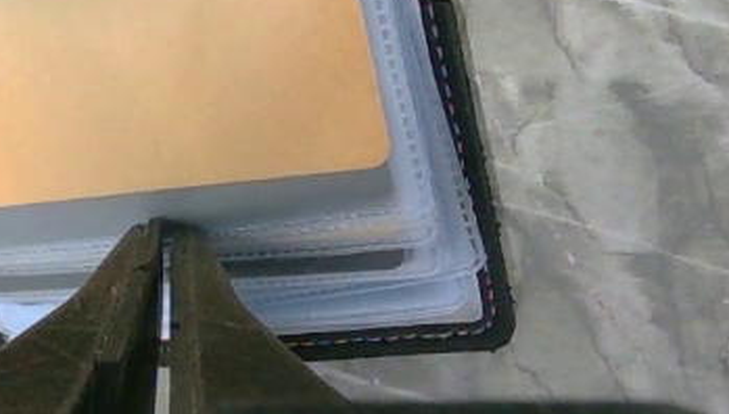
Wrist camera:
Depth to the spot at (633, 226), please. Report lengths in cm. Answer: 14.6 centimetres
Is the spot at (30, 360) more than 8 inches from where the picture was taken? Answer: no
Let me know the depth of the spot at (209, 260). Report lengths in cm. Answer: 12.2 centimetres
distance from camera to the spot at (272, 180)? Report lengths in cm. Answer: 14.0 centimetres
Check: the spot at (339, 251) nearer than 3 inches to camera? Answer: no
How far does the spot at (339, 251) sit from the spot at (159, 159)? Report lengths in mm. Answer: 32 millimetres
